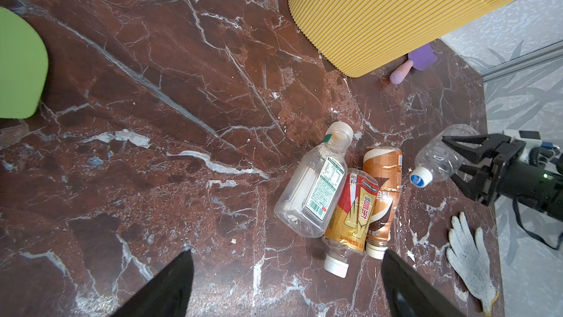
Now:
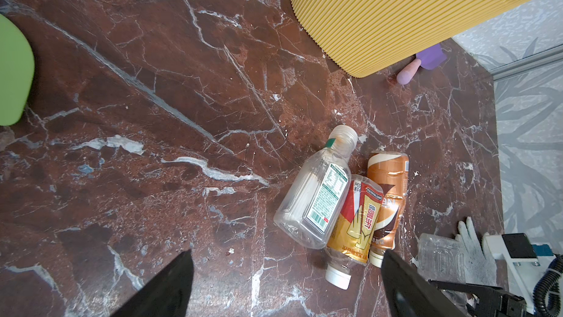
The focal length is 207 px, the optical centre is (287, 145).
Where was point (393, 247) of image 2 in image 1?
[388, 238]
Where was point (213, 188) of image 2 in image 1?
[216, 181]
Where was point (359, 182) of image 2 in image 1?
[355, 174]
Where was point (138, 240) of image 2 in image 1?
[145, 229]
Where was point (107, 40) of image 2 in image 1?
[115, 40]
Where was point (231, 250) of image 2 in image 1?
[233, 241]
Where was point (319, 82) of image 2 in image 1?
[316, 81]
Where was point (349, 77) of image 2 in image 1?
[345, 77]
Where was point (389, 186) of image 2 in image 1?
[384, 179]
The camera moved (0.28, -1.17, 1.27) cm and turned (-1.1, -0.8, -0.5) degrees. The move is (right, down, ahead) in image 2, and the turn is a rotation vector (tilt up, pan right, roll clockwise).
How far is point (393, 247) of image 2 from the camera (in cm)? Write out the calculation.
In image 1: (388, 238)
Lens distortion: small, but non-square pixels can throw off triangulation
Estimated depth ≈ 31.2 cm
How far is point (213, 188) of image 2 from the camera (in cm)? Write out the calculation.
In image 1: (216, 181)
Lens distortion: small
With the camera's turn undone = (216, 181) rotated by (1.1, 0.8, 0.5) degrees = (219, 176)
Parallax in y = 176 − 188 = -12 px
Pixels from centre = 176 − 145 = 31 px
Depth = (focal length × move down − pixels from centre × move ahead) ÷ parallax = (207 × (-1.17) − 31 × 1.27) ÷ (-12) = (-242.19 − 39.37) ÷ (-12) = -281.56 ÷ (-12) = 23.5 cm
